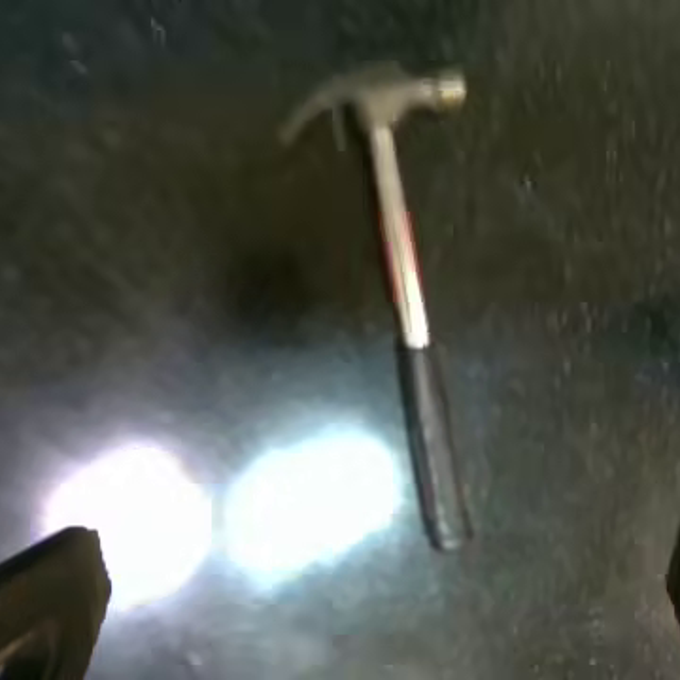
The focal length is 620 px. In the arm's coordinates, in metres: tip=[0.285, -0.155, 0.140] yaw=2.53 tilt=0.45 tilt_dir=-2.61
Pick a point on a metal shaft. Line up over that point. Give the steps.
Metal shaft: at (395, 214)
Going straight down, the gripper lands at: (321, 393)
Error right in the image ~ 0.026 m
Error up in the image ~ 0.067 m
Image right, in the arm's axes = (cos(yaw), sin(yaw)) = (cos(2.53), sin(2.53)) = (-0.819, 0.574)
Image up, in the arm's axes = (-sin(yaw), cos(yaw)) = (-0.574, -0.819)
Move = error right * image right + error up * image up = 0.026 * (-0.819, 0.574) + 0.067 * (-0.574, -0.819) = (-0.060, -0.040) m
New position = tip + move = (0.285, -0.155) + (-0.060, -0.040) = (0.225, -0.195) m
Length of the move = sqrt((-0.060)**2 + (-0.040)**2) = 0.072 m
Lined up before the move (within 0.02 m)? 0.072 >= 0.02, so no
